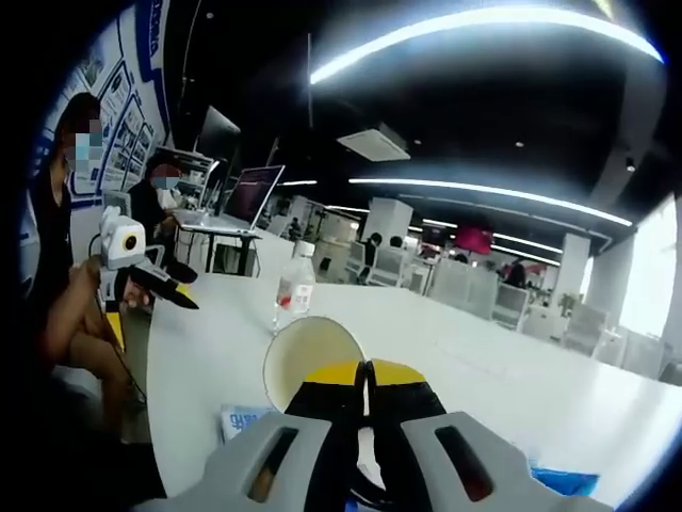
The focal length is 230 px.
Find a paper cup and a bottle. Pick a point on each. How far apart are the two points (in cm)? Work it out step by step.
Paper cup: at (311, 344), depth ≈ 13.9 cm
Bottle: at (296, 282), depth ≈ 35.7 cm
Offset across the image ≈ 7.7 cm
Depth offset = 35.7 − 13.9 = 21.8 cm
Total distance = √(offset across the image² + depth offset²) = √(7.7² + 21.8²) = 23.1 cm
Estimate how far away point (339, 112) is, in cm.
295.7
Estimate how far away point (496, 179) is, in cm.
343.4
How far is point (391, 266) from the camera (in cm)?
323.9
